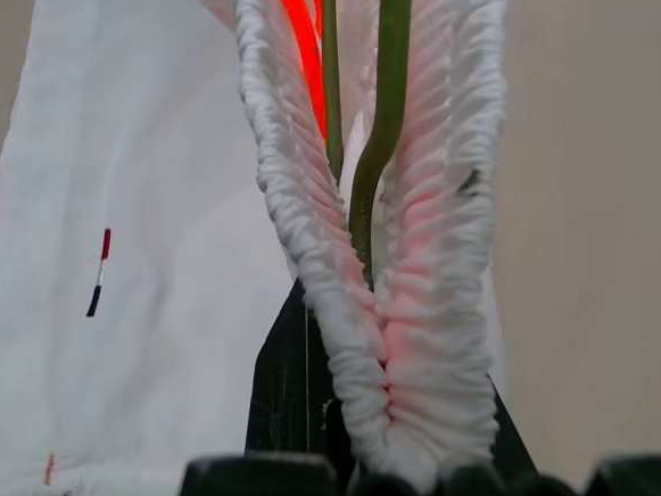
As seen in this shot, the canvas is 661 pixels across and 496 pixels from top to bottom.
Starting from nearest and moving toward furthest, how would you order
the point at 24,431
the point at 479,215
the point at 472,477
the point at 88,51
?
the point at 472,477 → the point at 479,215 → the point at 24,431 → the point at 88,51

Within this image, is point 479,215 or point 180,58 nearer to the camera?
point 479,215

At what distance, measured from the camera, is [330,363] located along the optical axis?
6.5 centimetres

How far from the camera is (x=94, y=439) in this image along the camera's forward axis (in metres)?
0.16

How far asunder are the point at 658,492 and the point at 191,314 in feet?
0.52

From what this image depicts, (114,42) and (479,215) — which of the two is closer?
(479,215)

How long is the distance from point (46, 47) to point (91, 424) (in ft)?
0.55

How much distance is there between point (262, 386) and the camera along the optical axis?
0.06 meters

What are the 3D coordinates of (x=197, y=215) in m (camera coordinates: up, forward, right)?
(0.014, 0.186, -0.055)

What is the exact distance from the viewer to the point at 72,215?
7.07 inches

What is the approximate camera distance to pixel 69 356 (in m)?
0.17

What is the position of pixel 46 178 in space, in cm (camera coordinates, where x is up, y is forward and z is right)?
(2.9, 18.2, -11.8)

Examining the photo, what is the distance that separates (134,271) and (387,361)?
0.14 meters

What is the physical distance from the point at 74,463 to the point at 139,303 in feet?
0.20

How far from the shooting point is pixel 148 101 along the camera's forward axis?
19.5 centimetres

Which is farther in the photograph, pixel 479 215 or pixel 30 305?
pixel 30 305

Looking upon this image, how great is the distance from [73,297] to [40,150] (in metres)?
0.07

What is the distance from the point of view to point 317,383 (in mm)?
62

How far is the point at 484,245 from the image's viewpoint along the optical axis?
0.240 ft

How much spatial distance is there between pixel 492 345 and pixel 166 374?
133mm

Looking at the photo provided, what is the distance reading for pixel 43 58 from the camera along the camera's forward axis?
197 millimetres

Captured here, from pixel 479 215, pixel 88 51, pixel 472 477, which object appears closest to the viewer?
pixel 472 477

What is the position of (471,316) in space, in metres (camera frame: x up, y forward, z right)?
(-0.011, 0.070, 0.022)
